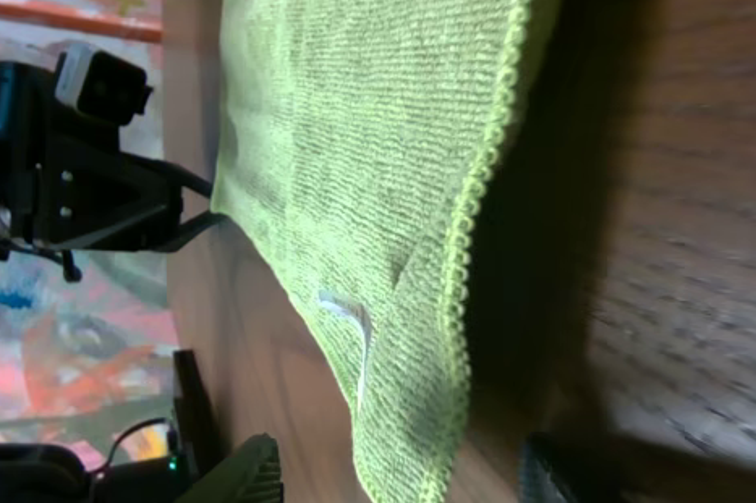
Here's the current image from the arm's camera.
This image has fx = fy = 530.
estimated depth of the green cloth at <373, 91> - 14.2 cm.
TCP lateral offset to the green cloth at <373, 91> - 0.6 cm to the left.
Tool tip up/down in camera frame to the green cloth at <373, 91> - Up.
